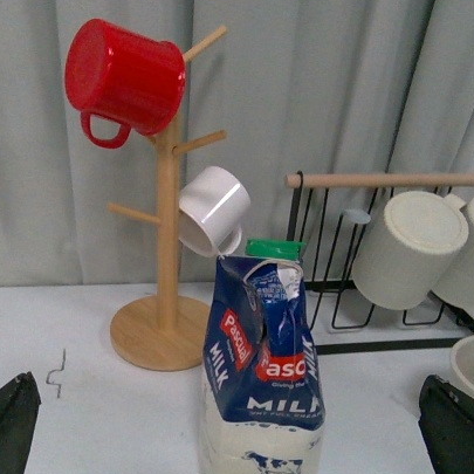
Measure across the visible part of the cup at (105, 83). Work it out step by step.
Actual size ≈ 9.0 cm
Opposite edges: (66, 71), (178, 108)
Size in the image = sqrt((178 - 66)^2 + (108 - 71)^2) = 118 px
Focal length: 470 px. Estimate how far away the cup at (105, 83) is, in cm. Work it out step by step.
Depth = focal length * actual size / size in the image = 470 * 9.0 / 118 = 35.8 cm
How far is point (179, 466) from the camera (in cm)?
37.8
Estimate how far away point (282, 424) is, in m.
0.273
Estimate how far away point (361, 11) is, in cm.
44.5
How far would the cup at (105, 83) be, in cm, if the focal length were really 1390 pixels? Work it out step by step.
Depth = focal length * actual size / size in the image = 1390 * 9.0 / 118 = 106.0 cm
